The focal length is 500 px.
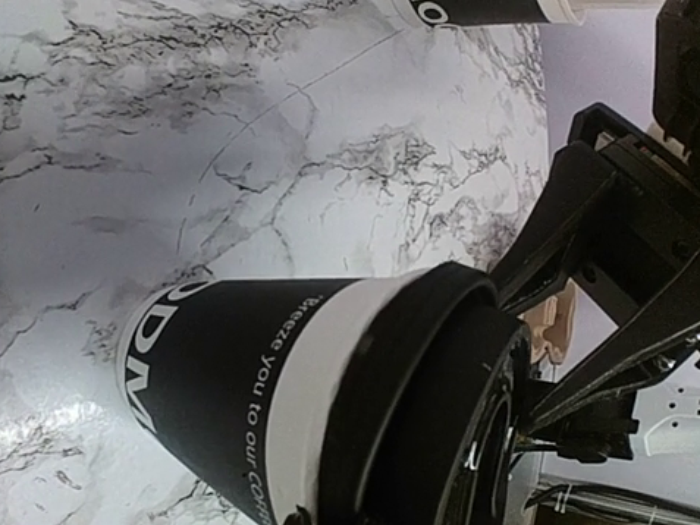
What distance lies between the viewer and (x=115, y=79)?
15.6 centimetres

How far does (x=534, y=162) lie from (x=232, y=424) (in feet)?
1.634

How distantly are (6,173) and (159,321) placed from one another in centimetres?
7.0

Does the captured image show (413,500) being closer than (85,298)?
Yes

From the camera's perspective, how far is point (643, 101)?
533mm

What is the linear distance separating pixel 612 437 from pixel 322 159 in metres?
0.358

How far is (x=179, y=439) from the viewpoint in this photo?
0.409ft

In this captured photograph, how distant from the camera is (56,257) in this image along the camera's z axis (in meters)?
0.145

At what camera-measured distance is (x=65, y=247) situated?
147mm

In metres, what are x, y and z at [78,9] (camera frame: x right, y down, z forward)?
(-0.094, -0.089, 0.140)

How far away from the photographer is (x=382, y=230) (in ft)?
0.956

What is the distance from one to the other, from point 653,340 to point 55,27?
8.42 inches

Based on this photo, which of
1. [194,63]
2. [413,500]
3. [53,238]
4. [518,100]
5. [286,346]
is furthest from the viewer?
[518,100]

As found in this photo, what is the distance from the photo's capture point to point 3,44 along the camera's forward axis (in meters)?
0.121

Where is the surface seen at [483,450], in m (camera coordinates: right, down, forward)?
(0.033, 0.045, 0.111)

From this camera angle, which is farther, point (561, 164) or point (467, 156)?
point (467, 156)

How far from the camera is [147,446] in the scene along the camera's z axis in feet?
0.575

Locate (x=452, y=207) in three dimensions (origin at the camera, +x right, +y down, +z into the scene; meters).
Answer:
(0.076, -0.041, 0.363)

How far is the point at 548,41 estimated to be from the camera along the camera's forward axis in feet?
1.904

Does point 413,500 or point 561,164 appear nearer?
point 413,500

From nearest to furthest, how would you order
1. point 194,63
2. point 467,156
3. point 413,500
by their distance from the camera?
point 413,500 < point 194,63 < point 467,156

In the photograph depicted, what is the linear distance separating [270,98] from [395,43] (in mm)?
118

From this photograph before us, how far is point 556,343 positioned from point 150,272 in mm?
459
